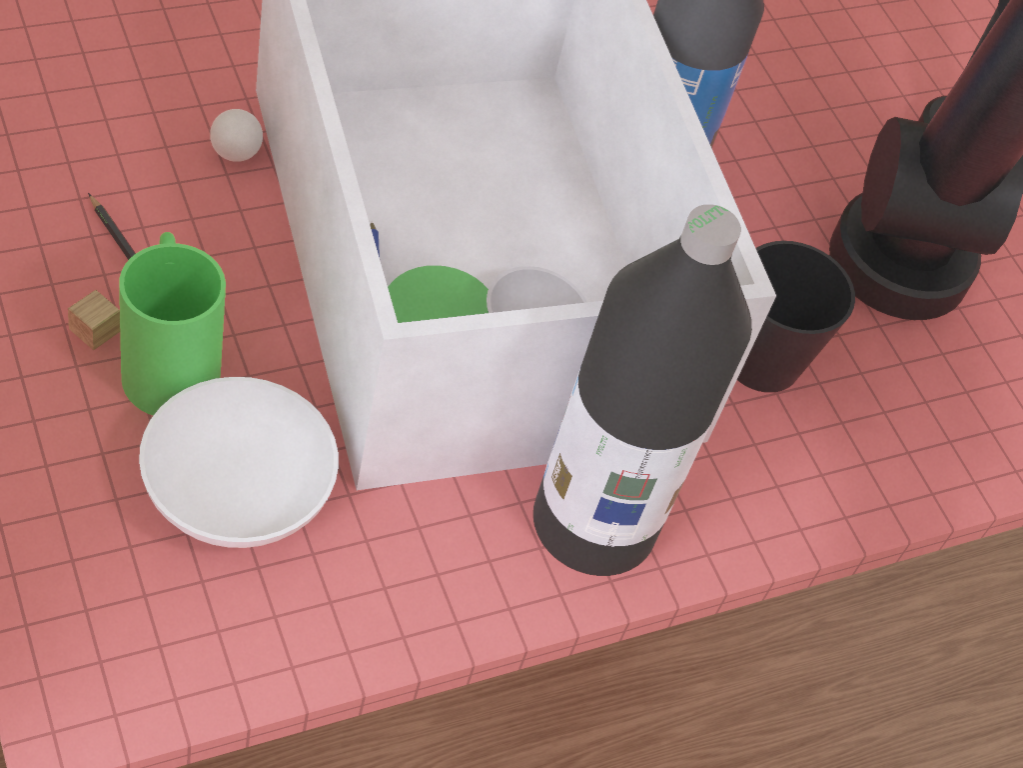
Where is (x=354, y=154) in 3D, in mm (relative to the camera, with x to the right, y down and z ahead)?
(-123, -180, 1334)

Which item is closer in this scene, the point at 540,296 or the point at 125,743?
the point at 125,743

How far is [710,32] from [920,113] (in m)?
0.343

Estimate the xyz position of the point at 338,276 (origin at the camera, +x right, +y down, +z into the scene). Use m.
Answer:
(-0.115, -0.071, 1.132)

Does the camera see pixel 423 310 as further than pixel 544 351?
Yes

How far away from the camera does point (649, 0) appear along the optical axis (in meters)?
1.506

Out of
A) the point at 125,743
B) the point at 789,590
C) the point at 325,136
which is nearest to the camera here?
the point at 125,743

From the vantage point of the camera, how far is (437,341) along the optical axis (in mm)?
1038

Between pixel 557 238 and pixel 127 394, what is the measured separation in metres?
0.356

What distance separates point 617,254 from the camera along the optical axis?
4.329 feet

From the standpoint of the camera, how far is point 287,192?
1.278 m

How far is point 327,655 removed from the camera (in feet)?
3.549

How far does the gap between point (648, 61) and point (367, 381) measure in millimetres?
331

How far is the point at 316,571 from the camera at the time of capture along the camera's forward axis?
1.116 m

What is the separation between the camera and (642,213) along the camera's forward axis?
1270 millimetres

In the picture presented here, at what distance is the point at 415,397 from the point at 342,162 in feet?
0.525

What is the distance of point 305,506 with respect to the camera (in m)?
1.127
